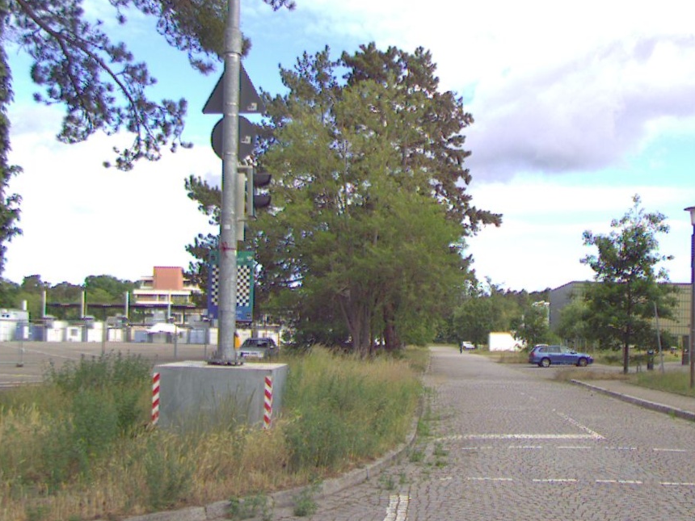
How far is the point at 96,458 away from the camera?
25.3 feet

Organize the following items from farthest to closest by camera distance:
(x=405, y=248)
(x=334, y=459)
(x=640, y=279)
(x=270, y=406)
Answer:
(x=405, y=248)
(x=640, y=279)
(x=270, y=406)
(x=334, y=459)

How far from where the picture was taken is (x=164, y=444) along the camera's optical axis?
266 inches

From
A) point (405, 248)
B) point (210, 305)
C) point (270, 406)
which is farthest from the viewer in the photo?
point (405, 248)

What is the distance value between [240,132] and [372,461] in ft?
14.3

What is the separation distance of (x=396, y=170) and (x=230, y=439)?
131 ft

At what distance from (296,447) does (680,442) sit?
624cm

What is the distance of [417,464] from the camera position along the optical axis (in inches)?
362

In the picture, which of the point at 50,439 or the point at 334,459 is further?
the point at 334,459

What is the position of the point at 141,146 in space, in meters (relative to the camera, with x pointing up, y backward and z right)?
(2.26, -17.17, -4.31)

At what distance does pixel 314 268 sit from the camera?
1801 inches

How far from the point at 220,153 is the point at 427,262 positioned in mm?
28622

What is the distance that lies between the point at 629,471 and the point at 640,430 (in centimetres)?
438

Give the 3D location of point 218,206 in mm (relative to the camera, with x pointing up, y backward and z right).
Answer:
(637, -10095, -1591)

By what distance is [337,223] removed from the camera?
41708mm

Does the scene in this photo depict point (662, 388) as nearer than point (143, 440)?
No

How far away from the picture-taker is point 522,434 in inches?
467

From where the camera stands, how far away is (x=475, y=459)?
30.7 feet

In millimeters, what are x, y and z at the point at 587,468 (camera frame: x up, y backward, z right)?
(-2268, -8784, 2737)

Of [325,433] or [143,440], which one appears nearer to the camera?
[143,440]

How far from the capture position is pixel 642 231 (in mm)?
34648

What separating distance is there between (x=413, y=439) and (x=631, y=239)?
86.3 ft

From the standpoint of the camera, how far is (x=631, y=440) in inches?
443
